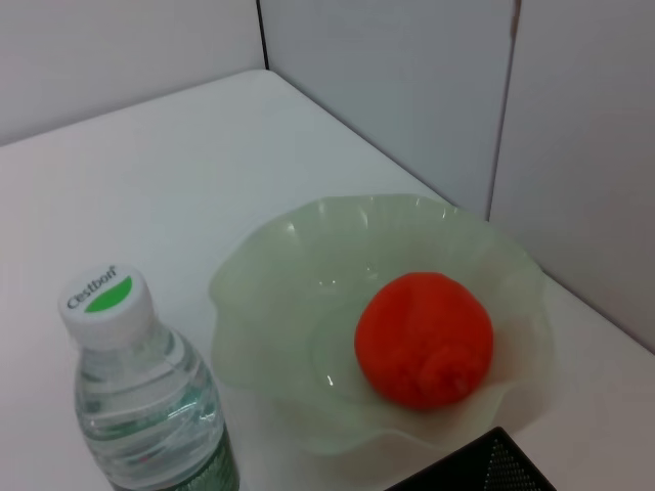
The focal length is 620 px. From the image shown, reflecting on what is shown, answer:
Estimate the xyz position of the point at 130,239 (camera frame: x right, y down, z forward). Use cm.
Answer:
(-17.8, -0.6, 54.3)

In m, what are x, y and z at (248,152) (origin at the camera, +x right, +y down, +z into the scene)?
(-0.089, -0.097, 0.638)

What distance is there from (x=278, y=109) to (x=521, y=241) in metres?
0.334

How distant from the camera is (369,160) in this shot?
0.616m

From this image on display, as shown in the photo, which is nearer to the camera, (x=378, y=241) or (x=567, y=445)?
(x=567, y=445)

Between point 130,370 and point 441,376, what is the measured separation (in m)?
0.173

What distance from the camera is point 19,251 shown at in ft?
1.763

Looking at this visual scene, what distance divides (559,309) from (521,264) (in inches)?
2.29

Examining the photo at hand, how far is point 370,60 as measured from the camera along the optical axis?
575mm

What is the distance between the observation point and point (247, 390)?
1.365 ft

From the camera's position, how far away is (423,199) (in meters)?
0.463

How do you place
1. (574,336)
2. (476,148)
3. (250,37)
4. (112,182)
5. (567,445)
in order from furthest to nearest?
(250,37) > (112,182) > (476,148) > (574,336) > (567,445)

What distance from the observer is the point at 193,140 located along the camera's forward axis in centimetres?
66.0

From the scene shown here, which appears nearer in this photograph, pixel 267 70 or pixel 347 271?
pixel 347 271

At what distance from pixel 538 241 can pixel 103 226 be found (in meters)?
0.372

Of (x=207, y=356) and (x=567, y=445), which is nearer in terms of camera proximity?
(x=567, y=445)

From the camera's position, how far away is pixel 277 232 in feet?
1.502

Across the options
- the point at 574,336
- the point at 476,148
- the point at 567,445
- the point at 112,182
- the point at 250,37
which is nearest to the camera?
the point at 567,445

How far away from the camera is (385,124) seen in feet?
1.961

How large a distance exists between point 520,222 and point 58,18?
1.626 ft

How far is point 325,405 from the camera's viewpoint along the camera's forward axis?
399mm

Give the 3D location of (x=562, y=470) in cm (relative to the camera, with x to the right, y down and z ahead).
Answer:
(13.2, 12.9, 36.2)

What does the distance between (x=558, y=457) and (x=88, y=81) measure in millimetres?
594
